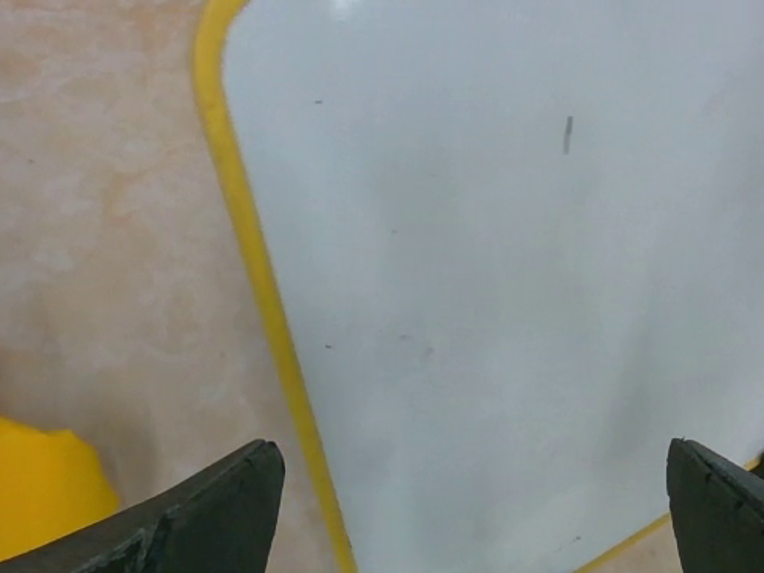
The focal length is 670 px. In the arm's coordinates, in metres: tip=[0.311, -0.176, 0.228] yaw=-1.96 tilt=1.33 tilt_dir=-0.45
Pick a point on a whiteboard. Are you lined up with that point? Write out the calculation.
Whiteboard: pixel (578, 197)
Spot straight below the gripper: (401, 552)
Offset right in the image ≈ 0.040 m
Offset up in the image ≈ 0.098 m
Image right, in the arm's axes = (cos(yaw), sin(yaw)) = (cos(-1.96), sin(-1.96)) = (-0.379, -0.925)
Image up, in the arm's axes = (-sin(yaw), cos(yaw)) = (0.925, -0.379)
Move = offset right × image right + offset up × image up = 0.040 × (-0.379, -0.925) + 0.098 × (0.925, -0.379) = (0.075, -0.074) m
Goal = tip + move = (0.311, -0.176) + (0.075, -0.074) = (0.386, -0.250) m
Length of the move = √(0.075² + (-0.074)²) = 0.105 m
Lined up (within 0.02 m)? 0.105 ≥ 0.02, so no
